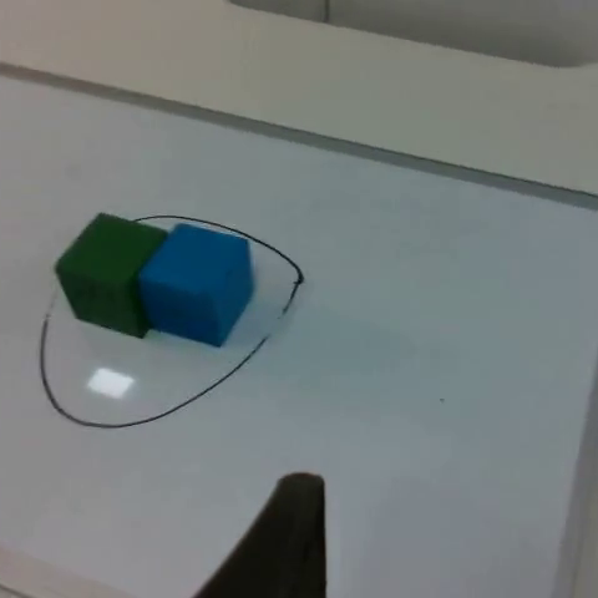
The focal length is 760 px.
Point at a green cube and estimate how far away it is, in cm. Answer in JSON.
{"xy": [99, 270], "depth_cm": 44.8}
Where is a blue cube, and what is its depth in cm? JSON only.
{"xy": [194, 280], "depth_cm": 44.4}
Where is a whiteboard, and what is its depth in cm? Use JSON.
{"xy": [436, 373], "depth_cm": 46.6}
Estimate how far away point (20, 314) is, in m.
0.49
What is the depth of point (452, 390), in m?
0.46
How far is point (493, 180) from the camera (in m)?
0.59
